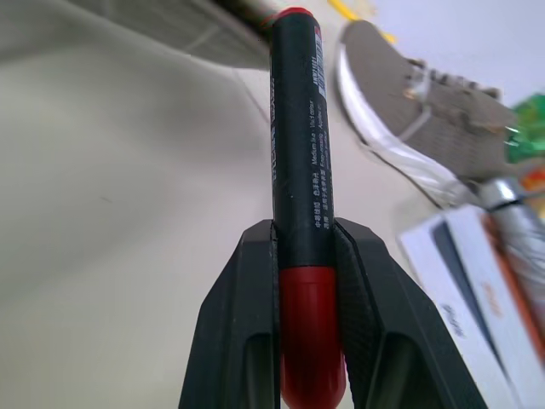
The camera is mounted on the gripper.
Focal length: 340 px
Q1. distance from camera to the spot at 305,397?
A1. 7.7 cm

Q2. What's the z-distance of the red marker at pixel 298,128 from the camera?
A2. 9.7 cm

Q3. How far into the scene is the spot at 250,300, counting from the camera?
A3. 6.2 cm

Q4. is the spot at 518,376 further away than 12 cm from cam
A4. yes

